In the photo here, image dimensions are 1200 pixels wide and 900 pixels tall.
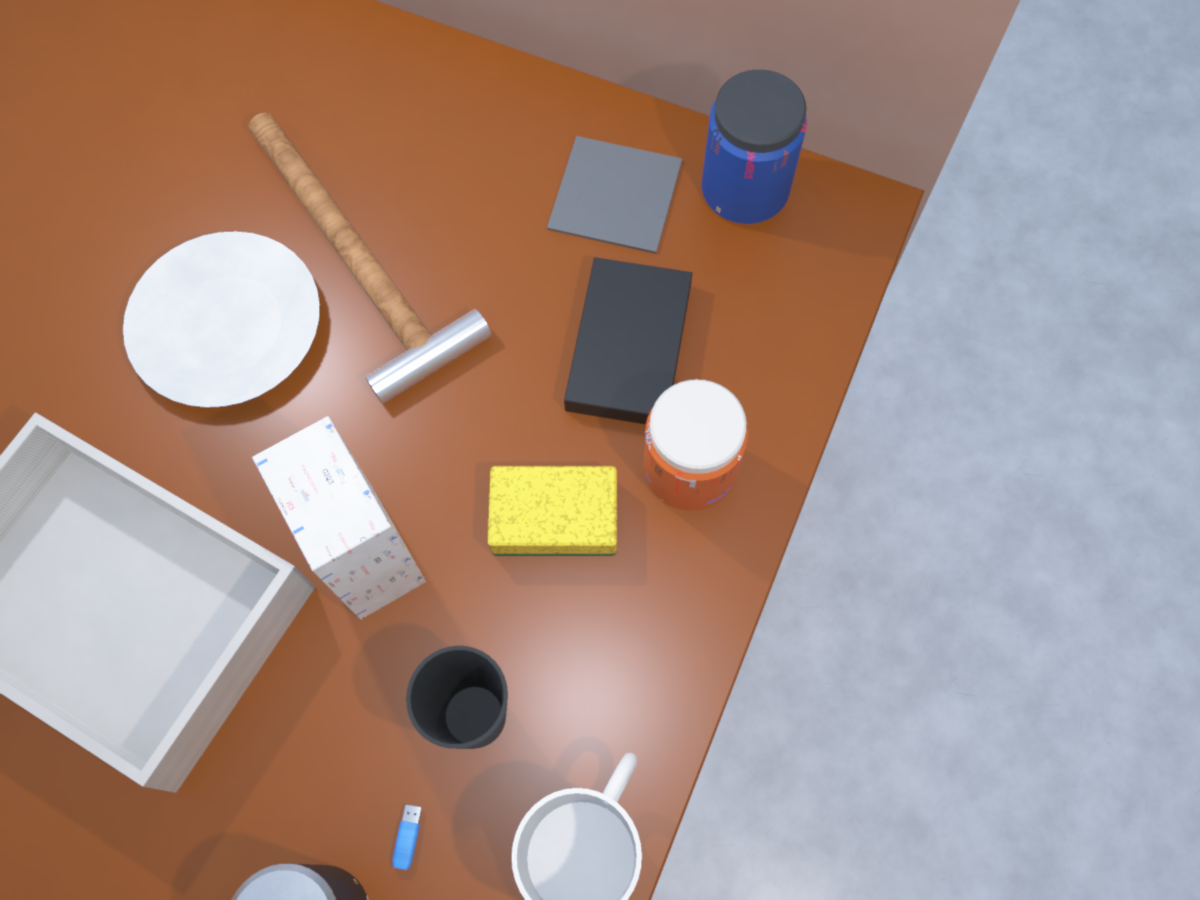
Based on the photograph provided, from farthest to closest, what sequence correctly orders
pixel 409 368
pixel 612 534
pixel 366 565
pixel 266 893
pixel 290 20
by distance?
pixel 290 20 > pixel 409 368 > pixel 612 534 > pixel 366 565 > pixel 266 893

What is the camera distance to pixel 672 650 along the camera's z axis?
0.894 meters

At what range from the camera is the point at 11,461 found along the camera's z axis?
89.2 centimetres

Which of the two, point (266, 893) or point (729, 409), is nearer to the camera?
point (266, 893)

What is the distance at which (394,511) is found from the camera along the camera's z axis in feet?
3.075

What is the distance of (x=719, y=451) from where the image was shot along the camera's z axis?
845mm

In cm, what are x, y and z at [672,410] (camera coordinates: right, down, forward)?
(5.4, -3.0, 85.6)

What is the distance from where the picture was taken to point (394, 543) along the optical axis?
80.2 centimetres

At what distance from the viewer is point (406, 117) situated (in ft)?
3.520

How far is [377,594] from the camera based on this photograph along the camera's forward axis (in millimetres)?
875

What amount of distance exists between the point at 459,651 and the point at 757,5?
2.062 ft

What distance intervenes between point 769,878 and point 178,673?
0.832m

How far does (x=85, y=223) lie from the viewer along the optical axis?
1.037m

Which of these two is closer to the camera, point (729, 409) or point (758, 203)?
point (729, 409)

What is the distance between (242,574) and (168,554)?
0.211 feet

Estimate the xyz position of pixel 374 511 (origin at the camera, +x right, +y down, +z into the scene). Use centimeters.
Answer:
(-15.3, 4.2, 77.4)

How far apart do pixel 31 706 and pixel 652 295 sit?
57.5cm
